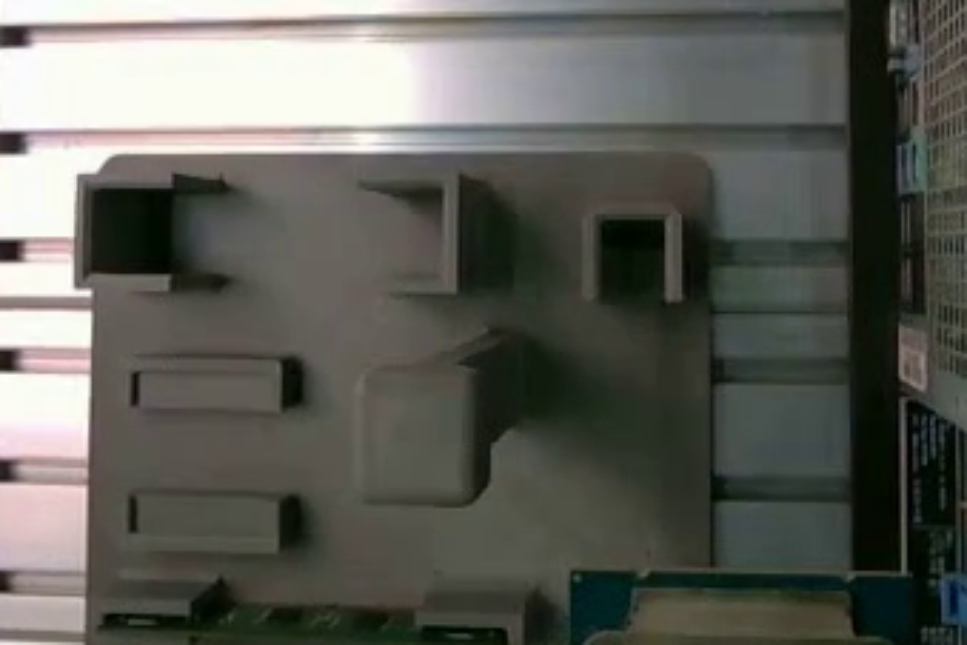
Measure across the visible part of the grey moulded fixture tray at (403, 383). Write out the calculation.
True size ≈ 21.3 cm
Edges: (92, 458), (708, 458)
Apparent size = 708 − 92 = 616 px
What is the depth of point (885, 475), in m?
0.354
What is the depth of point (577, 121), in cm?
38.9
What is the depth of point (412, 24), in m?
0.398
